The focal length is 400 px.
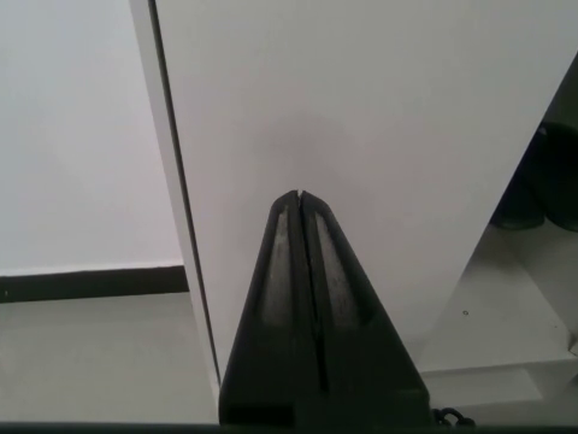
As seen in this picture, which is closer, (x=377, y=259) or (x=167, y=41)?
(x=167, y=41)

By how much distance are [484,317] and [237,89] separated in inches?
22.65

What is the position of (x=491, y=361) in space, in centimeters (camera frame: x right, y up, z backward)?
(29.2, -20.8, -58.1)

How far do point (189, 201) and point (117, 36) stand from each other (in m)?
0.33

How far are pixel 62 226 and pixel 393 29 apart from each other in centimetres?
64.8

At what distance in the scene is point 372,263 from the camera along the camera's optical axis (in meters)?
0.35

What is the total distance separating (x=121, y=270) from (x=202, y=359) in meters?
0.23

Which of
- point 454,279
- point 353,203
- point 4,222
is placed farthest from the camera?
point 4,222

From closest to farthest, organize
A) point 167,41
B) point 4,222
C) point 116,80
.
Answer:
point 167,41
point 116,80
point 4,222

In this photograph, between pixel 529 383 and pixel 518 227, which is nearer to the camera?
pixel 518 227

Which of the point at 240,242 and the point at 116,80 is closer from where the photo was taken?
the point at 240,242

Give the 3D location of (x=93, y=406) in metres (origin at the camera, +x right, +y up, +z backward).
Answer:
(-0.332, -0.322, -0.646)

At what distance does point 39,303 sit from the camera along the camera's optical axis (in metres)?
0.78

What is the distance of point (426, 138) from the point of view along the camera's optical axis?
10.73 inches

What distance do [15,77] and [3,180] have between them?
182mm

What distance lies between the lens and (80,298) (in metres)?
0.78

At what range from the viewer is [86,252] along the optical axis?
2.342 feet

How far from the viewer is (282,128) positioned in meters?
0.25

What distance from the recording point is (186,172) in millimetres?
253

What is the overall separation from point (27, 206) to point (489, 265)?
79.3cm

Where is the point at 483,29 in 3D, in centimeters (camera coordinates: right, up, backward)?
(10.9, 10.5, -22.8)

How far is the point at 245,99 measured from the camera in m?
0.23

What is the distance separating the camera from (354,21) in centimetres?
21.2
